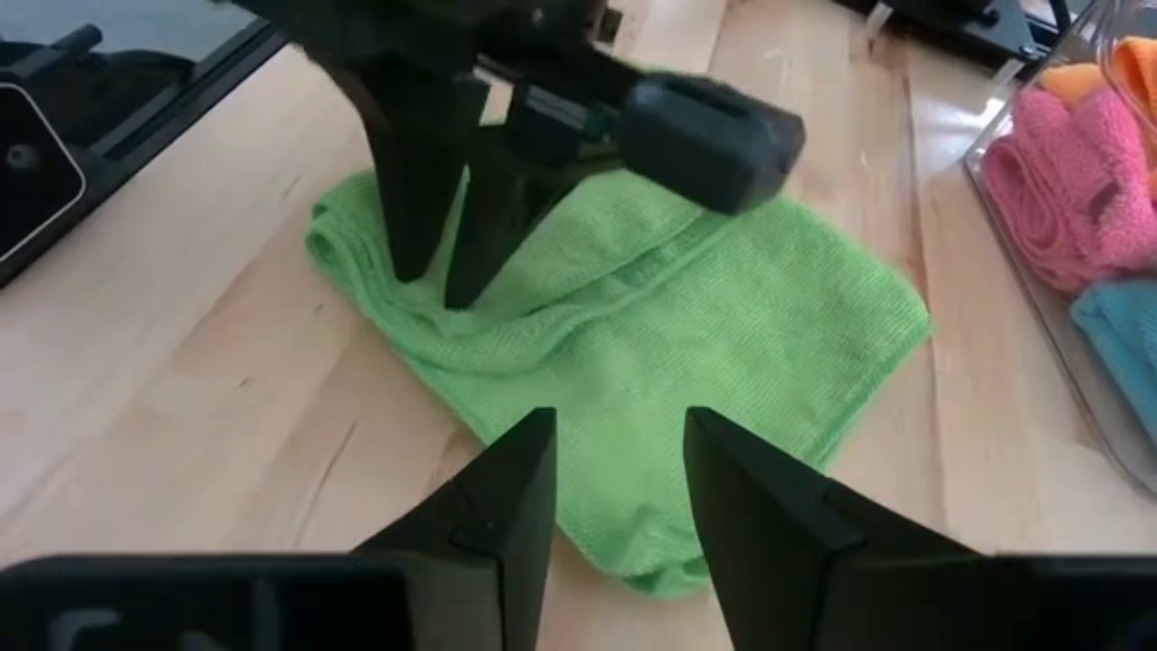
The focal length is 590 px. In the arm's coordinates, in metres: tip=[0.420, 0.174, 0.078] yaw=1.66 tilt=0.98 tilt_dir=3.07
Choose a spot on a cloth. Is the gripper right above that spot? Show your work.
Cloth: at (1062, 170)
Going straight down, the gripper lands at: (539, 550)
Offset right in the image ~ 0.250 m
Offset up in the image ~ 0.184 m
Image right, in the arm's axes = (cos(yaw), sin(yaw)) = (cos(1.66), sin(1.66)) = (-0.089, 0.996)
Image up, in the arm's axes = (-sin(yaw), cos(yaw)) = (-0.996, -0.089)
Move = offset right * image right + offset up * image up = 0.250 * (-0.089, 0.996) + 0.184 * (-0.996, -0.089) = (-0.206, 0.233) m
Goal = tip + move = (0.420, 0.174) + (-0.206, 0.233) = (0.214, 0.407) m
Length of the move = sqrt((-0.206)**2 + 0.233**2) = 0.311 m
Lined up (within 0.02 m)? 0.311 >= 0.02, so no
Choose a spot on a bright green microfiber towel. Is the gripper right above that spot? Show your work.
Bright green microfiber towel: at (660, 308)
Going straight down, the gripper lands at: (539, 550)
Offset right in the image ~ 0.045 m
Offset up in the image ~ 0.095 m
Image right, in the arm's axes = (cos(yaw), sin(yaw)) = (cos(1.66), sin(1.66)) = (-0.089, 0.996)
Image up, in the arm's axes = (-sin(yaw), cos(yaw)) = (-0.996, -0.089)
Move = offset right * image right + offset up * image up = 0.045 * (-0.089, 0.996) + 0.095 * (-0.996, -0.089) = (-0.099, 0.036) m
Goal = tip + move = (0.420, 0.174) + (-0.099, 0.036) = (0.321, 0.210) m
Length of the move = sqrt((-0.099)**2 + 0.036**2) = 0.105 m
Lined up (within 0.02 m)? 0.105 >= 0.02, so no
